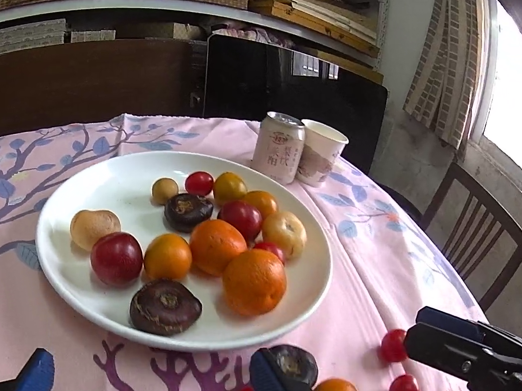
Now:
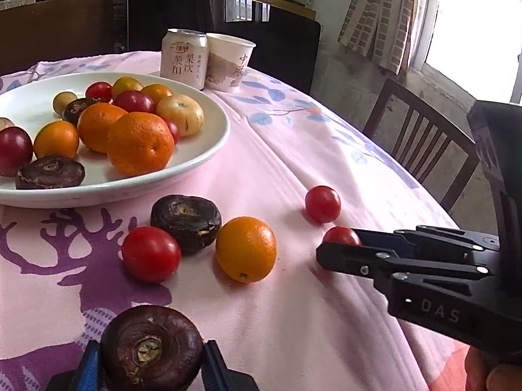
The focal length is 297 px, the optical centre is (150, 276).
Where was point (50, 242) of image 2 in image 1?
[161, 376]
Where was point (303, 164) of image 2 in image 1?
[382, 289]
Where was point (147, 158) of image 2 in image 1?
[263, 306]
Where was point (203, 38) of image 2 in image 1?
[301, 130]
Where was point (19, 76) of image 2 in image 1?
[106, 132]
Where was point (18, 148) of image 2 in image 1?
[129, 261]
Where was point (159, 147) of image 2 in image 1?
[275, 294]
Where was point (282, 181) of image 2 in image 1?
[364, 312]
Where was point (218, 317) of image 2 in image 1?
out of view
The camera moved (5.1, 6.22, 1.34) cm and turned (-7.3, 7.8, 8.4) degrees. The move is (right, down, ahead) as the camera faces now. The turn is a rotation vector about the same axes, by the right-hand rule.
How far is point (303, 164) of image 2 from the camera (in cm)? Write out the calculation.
Same point in image 1: (382, 289)
Lens distortion: too large to triangulate
Depth ≈ 25.7 cm
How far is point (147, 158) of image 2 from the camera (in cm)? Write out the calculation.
Same point in image 1: (263, 306)
Lens distortion: too large to triangulate
Depth ≈ 18.1 cm
